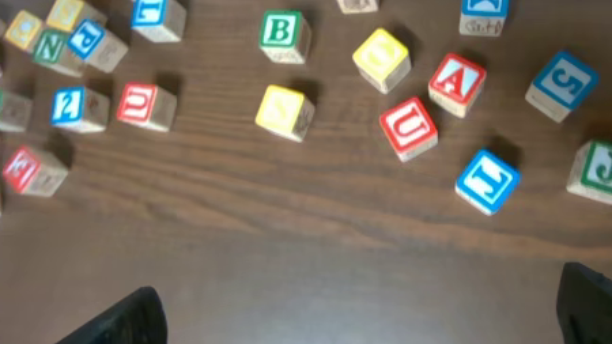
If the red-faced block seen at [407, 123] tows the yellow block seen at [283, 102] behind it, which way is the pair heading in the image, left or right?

Right.

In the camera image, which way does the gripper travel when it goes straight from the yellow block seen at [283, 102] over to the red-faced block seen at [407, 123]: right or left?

Right.

